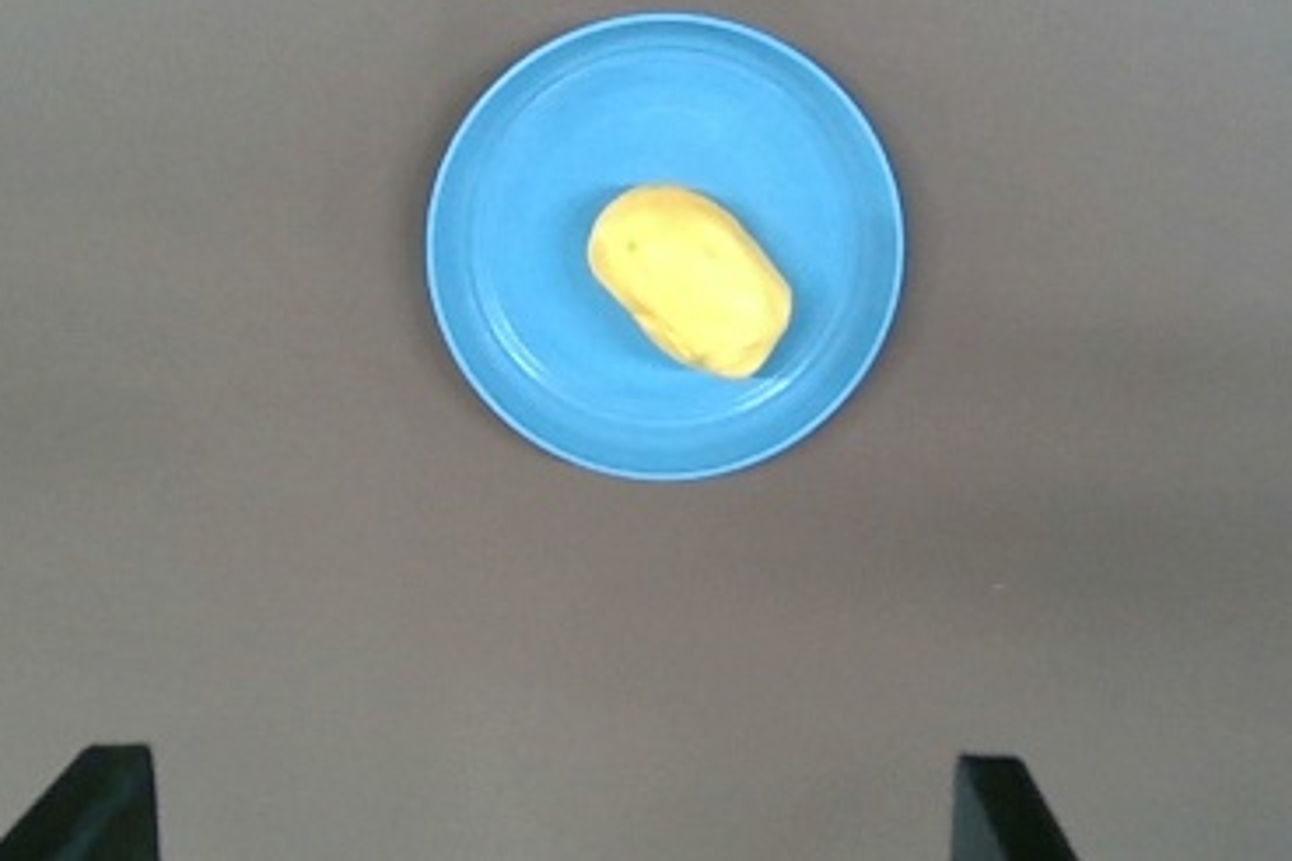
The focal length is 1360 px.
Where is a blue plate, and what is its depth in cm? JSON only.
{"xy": [653, 96], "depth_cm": 56.3}
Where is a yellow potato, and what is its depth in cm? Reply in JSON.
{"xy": [674, 253], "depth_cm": 53.9}
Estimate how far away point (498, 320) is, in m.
0.581
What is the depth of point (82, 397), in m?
0.599
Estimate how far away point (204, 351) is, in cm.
59.5
